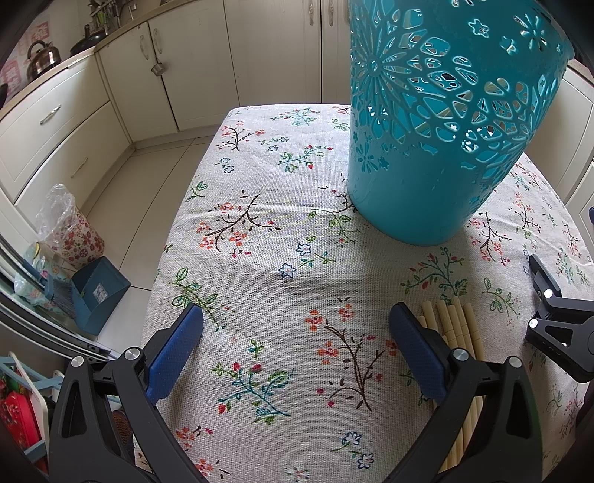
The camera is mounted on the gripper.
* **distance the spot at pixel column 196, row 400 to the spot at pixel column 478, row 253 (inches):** 8.0
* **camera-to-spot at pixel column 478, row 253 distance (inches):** 5.1
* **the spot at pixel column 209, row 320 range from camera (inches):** 4.5
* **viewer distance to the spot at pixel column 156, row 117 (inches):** 36.4
